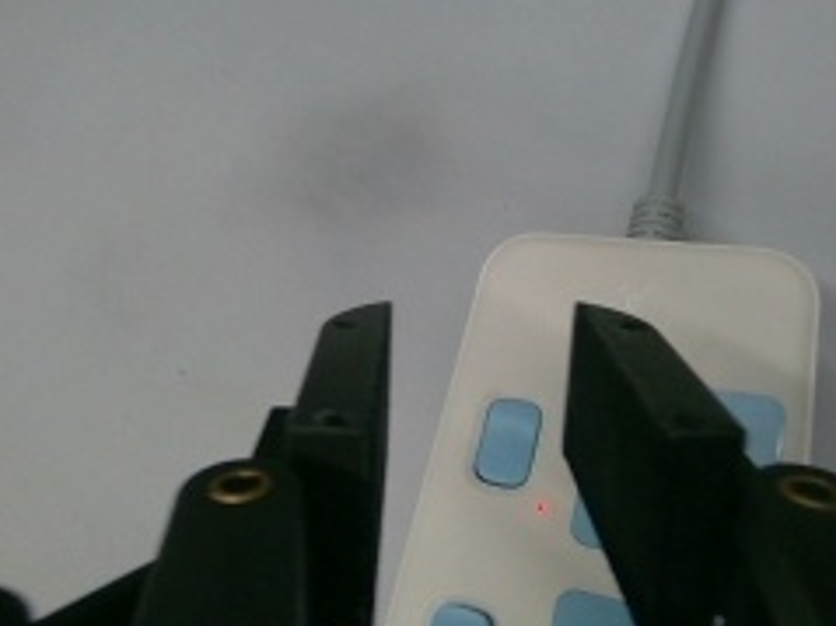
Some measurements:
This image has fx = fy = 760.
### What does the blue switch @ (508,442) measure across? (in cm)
1.1

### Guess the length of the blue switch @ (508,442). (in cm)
1.7

